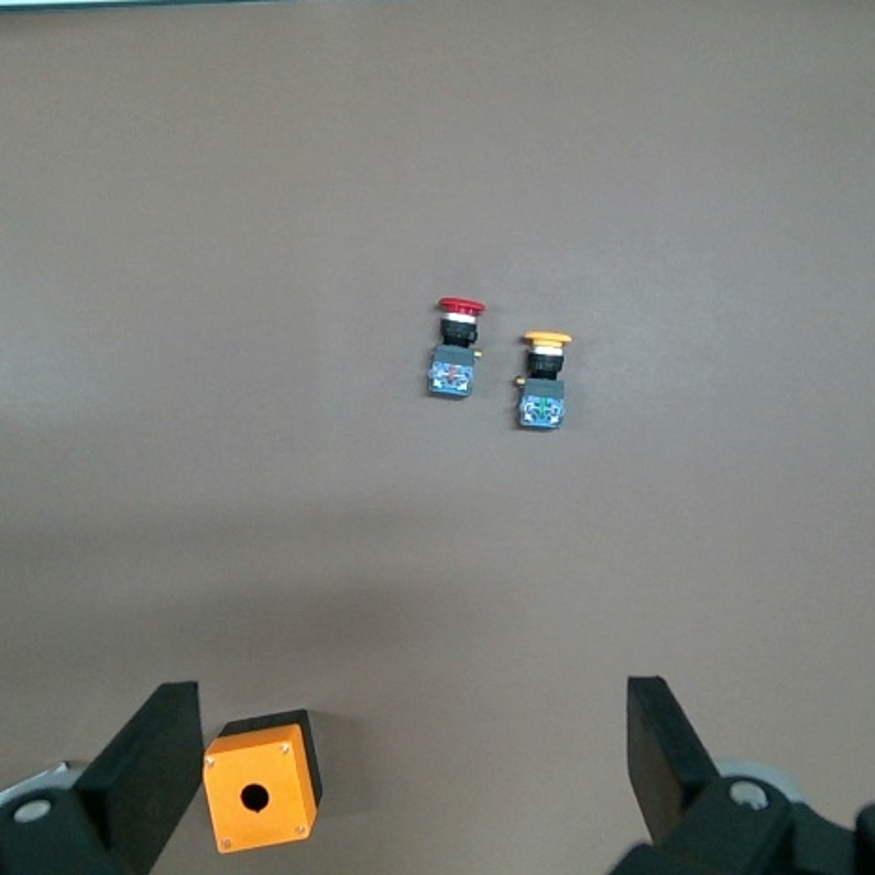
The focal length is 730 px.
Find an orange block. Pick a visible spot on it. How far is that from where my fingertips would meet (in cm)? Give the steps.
Where the fingertips would meet: at (413, 692), depth ≈ 16.4 cm
Orange block: at (259, 767), depth ≈ 55.1 cm
Forward = object depth - fingertip depth = 55.1 - 16.4 = 38.7 cm
Right of the fingertips ≈ -14.4 cm
Down from the fingertips ≈ 20.0 cm
Straight-line distance = sqrt(forward^2 + right^2 + down^2) = sqrt(38.7^2 + (-14.4)^2 + 20.0^2) = 45.9 cm
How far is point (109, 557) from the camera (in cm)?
61.0
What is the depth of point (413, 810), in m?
0.617
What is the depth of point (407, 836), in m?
0.618
